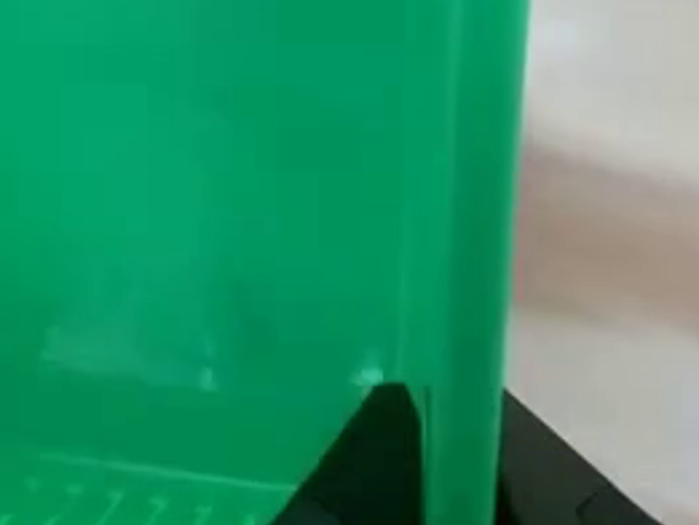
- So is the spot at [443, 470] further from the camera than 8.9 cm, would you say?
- nope
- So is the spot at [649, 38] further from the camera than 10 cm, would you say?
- yep
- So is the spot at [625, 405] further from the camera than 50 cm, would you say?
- nope
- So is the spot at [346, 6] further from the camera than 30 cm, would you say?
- nope
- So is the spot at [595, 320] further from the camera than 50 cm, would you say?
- nope
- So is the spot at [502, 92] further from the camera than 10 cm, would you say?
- nope
